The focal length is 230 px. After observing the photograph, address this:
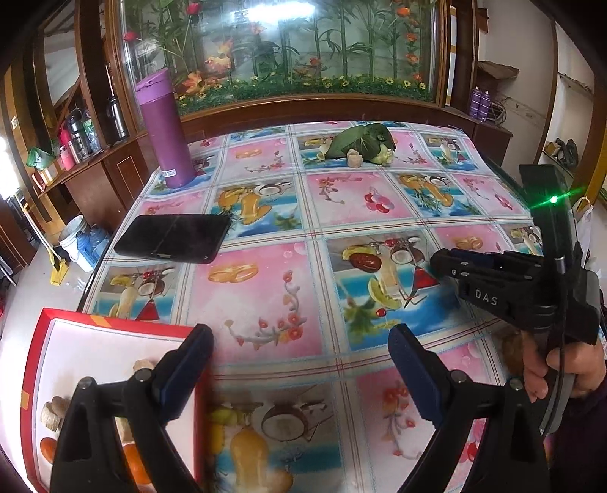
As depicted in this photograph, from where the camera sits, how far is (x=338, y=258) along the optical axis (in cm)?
24.2

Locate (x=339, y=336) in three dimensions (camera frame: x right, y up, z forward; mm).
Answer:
(33, -63, 188)

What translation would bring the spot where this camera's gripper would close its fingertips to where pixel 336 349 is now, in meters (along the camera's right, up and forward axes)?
(0.030, -0.037, 0.050)

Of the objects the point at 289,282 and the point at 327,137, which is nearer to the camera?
the point at 289,282

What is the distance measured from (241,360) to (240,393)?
1.12 inches

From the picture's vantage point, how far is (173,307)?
21.3cm

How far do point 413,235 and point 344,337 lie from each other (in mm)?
155

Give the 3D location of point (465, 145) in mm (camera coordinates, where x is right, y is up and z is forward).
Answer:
(423, 298, 430)

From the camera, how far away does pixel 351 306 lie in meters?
0.206

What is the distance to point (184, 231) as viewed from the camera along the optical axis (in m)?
0.270

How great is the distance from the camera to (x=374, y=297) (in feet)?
0.689

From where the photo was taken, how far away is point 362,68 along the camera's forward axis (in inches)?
36.24

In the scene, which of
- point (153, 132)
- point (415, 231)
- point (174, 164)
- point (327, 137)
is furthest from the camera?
point (327, 137)

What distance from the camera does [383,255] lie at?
0.791ft

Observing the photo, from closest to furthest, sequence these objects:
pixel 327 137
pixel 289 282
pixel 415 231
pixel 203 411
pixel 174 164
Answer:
pixel 203 411 < pixel 289 282 < pixel 415 231 < pixel 174 164 < pixel 327 137

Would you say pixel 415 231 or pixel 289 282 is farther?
pixel 415 231

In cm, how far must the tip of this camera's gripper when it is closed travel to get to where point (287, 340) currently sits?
6.7

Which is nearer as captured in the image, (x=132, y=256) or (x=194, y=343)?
(x=194, y=343)

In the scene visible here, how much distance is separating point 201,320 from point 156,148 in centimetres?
31.7

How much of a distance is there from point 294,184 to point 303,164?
0.073 metres

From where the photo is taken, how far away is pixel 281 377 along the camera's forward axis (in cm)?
16.7

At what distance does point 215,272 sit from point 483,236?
1.166ft

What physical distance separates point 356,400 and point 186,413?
0.135 m

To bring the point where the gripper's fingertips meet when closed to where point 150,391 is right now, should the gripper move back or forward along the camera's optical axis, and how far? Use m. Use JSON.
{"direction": "back", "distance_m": 0.068}

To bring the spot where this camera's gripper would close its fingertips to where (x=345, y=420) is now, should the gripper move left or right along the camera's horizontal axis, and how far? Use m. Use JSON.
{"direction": "right", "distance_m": 0.034}

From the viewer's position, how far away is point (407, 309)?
0.198m

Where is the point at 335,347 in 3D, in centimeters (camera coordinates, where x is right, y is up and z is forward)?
(2.9, -7.0, 18.2)
